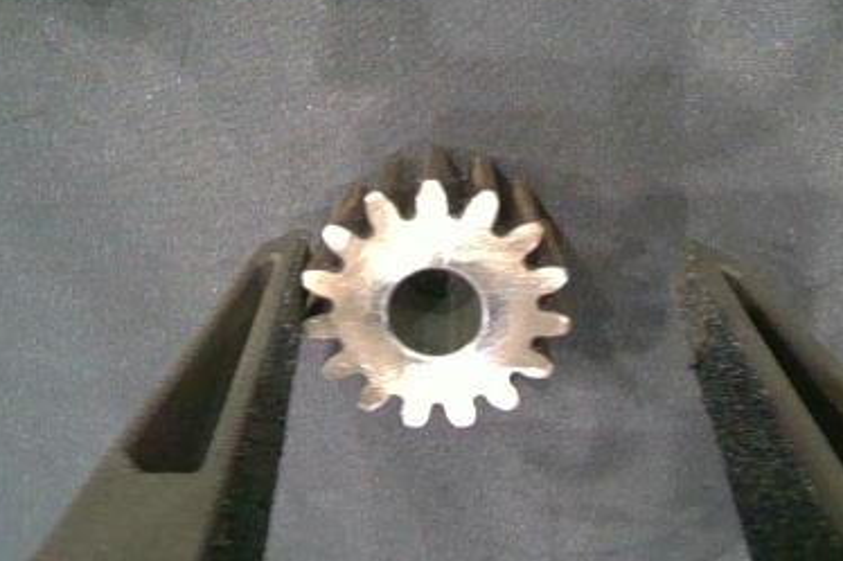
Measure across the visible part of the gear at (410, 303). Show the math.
True size ~ 3.9 cm
Edge pixels: (325, 339), (558, 243)
Size in pixels = sqrt((558 - 325)**2 + (339 - 243)**2) = 252 px
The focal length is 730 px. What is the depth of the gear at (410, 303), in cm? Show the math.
Distance from the camera = focal length * true size / size in pixels = 730 * 3.9 / 252 = 11.3 cm
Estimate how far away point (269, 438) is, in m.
0.10
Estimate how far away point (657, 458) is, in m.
0.15
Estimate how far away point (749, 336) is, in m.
0.10
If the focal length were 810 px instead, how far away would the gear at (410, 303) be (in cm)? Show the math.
Distance from the camera = focal length * true size / size in pixels = 810 * 3.9 / 252 = 12.5 cm
